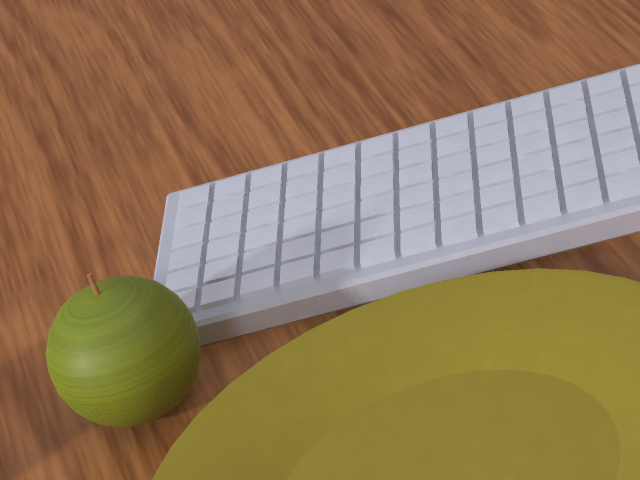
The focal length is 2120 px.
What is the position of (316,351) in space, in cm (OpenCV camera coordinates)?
(-0.1, 4.7, 90.1)

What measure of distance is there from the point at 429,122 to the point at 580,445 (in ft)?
0.90

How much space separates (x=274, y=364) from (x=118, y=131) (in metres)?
0.32

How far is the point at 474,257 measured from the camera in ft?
3.06

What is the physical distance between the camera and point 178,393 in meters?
0.91

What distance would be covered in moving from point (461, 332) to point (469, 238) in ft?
0.21

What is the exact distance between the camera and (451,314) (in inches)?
35.25

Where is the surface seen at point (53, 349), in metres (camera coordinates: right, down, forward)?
(-0.114, 0.047, 0.903)

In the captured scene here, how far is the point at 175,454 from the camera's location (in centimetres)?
86.7

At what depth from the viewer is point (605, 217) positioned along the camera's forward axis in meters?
0.92

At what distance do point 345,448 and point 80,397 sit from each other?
0.12 metres

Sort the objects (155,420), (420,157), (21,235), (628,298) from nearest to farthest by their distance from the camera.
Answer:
(628,298), (155,420), (420,157), (21,235)

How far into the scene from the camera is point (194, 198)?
1.05 meters

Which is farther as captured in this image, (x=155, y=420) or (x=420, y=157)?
(x=420, y=157)

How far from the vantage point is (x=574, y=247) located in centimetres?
92.8

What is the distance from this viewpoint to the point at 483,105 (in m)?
1.07

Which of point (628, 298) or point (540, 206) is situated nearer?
point (628, 298)

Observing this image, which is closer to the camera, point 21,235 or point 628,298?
point 628,298

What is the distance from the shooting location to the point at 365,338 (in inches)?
35.45

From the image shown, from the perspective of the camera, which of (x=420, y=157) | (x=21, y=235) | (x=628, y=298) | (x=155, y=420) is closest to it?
(x=628, y=298)

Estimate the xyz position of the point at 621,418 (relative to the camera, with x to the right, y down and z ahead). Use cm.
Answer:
(11.6, 6.8, 81.3)

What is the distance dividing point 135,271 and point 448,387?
0.751 ft

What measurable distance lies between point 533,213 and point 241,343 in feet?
0.47
